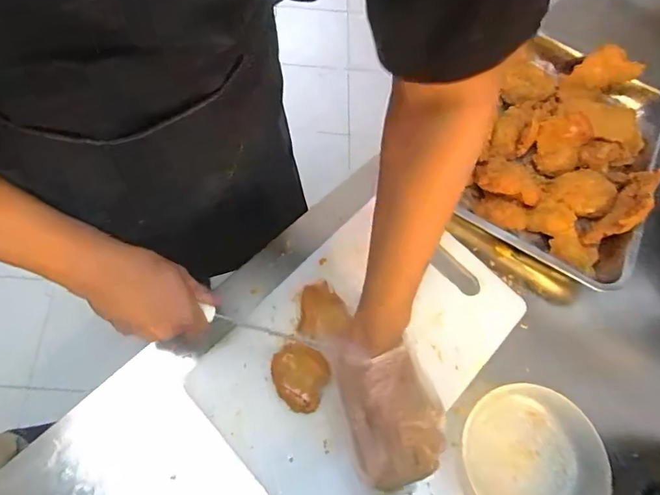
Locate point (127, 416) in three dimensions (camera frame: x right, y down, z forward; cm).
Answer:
(-25.8, 21.1, 56.8)

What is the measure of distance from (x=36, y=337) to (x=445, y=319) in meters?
1.21

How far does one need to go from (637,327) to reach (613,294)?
5.8 cm

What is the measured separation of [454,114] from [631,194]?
1.477 ft

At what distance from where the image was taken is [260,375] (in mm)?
569

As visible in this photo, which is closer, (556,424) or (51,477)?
(51,477)

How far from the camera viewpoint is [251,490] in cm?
55.7

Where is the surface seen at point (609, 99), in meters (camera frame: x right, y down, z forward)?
(0.464, -0.254, 0.800)

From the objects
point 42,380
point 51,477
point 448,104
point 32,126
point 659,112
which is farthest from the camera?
point 42,380

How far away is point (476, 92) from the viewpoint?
0.35 metres

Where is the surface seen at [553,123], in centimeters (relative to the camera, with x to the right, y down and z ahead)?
(33.1, -19.3, 71.1)

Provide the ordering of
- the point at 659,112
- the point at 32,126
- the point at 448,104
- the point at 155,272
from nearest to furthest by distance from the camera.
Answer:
1. the point at 32,126
2. the point at 448,104
3. the point at 155,272
4. the point at 659,112

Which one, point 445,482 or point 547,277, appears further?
point 547,277

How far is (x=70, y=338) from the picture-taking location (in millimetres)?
1354

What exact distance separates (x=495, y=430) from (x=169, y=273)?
458 millimetres

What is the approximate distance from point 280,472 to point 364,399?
0.16m

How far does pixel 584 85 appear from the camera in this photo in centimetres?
75.0

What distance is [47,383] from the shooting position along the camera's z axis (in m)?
1.26

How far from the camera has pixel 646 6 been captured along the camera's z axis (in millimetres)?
987

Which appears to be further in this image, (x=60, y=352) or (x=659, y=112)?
(x=60, y=352)

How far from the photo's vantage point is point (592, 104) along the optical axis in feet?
2.44

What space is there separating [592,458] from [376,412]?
279 mm

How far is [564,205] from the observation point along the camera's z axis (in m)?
0.69
